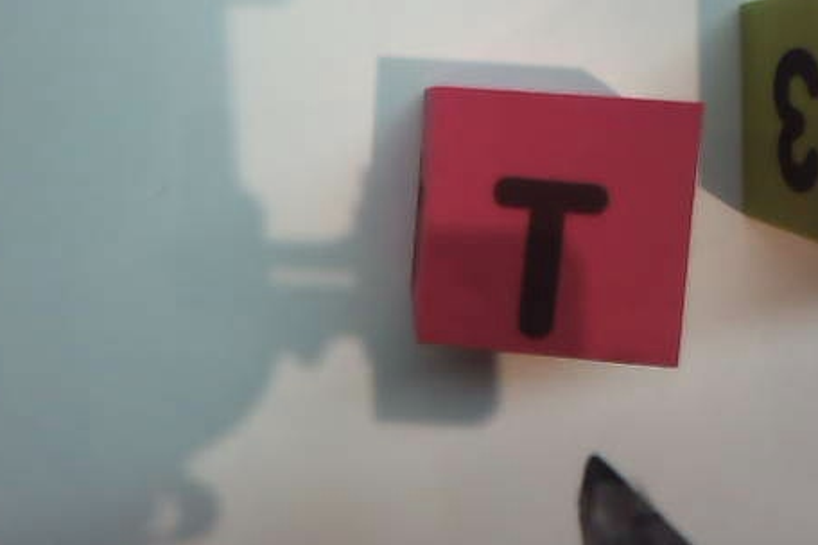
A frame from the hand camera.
Which direction would be a mistaken instruction for sliding from the green block at pixel (x=815, y=45) over to the red block at pixel (x=556, y=198) in this image, right or left?
A) left
B) right
Answer: B)
Is it true that the green block at pixel (x=815, y=45) is anywhere but the right half of the image?
A) no
B) yes
Answer: A)
